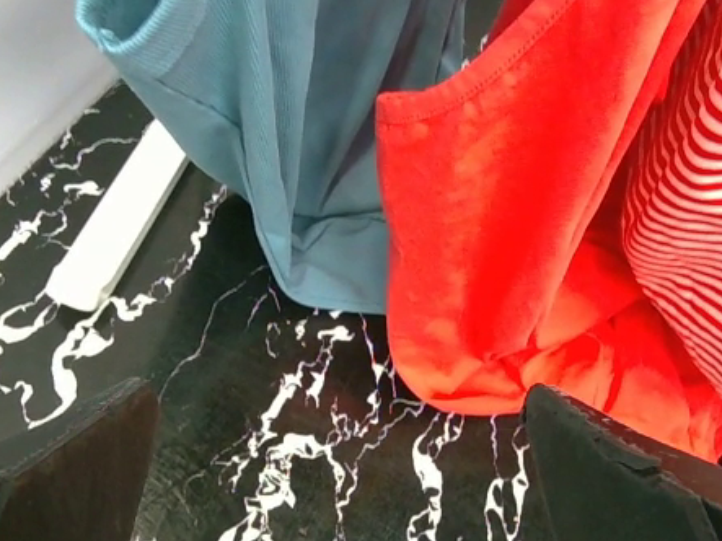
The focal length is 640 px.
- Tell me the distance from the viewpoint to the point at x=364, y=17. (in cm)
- roughly 35.9 cm
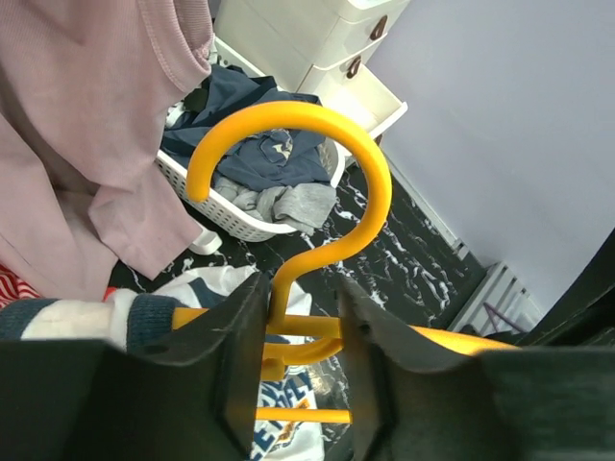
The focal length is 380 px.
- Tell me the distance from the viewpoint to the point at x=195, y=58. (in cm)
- roughly 25.6 cm
